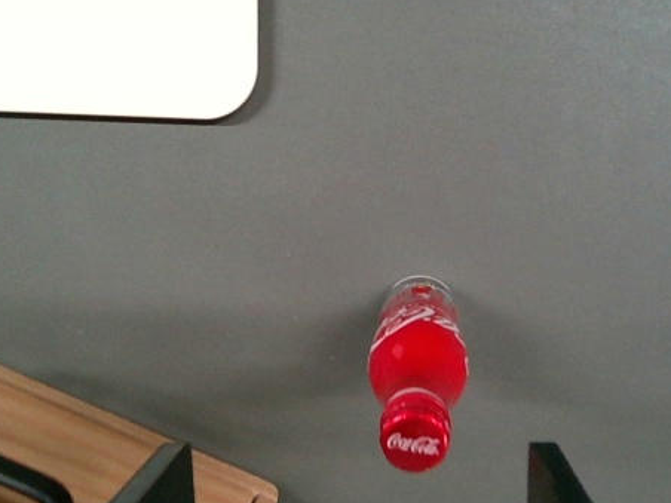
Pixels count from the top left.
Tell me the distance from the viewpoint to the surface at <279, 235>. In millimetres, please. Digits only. 401
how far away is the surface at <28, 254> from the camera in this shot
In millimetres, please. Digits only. 425
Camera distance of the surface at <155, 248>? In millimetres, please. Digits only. 413
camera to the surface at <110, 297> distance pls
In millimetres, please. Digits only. 423
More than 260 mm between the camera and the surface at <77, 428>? Yes.
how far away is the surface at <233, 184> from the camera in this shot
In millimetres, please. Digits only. 399
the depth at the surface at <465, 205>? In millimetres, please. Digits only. 381
